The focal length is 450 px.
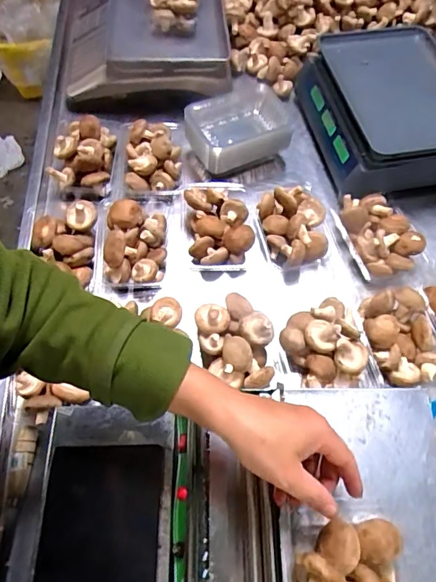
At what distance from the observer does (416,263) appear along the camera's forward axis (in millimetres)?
761

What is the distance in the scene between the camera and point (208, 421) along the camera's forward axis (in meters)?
0.391

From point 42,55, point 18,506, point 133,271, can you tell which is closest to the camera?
point 18,506

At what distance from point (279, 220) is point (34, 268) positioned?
465mm

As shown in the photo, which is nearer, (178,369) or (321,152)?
(178,369)

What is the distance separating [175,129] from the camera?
917mm

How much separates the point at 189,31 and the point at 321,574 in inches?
36.85

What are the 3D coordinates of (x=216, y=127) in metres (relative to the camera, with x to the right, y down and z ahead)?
(-0.003, -0.321, 0.873)

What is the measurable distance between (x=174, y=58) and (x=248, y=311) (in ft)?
1.722

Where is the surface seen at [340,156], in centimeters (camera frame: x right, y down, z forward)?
(23.4, -25.6, 85.0)

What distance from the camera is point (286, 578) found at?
0.418 metres

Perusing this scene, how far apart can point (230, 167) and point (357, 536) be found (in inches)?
24.82

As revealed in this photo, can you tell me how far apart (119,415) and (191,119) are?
0.541 meters

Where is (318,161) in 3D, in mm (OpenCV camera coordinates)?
(211, -272, 933)

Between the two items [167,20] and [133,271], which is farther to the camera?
[167,20]

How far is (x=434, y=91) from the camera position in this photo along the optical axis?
2.741 ft

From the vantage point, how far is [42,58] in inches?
67.23

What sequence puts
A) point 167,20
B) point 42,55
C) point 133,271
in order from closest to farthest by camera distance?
point 133,271, point 167,20, point 42,55

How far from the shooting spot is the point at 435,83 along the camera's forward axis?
834mm

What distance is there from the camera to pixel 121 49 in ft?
3.076

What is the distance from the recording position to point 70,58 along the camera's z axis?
3.116ft

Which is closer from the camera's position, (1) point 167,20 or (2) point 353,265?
(2) point 353,265

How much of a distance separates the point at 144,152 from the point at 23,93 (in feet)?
5.121
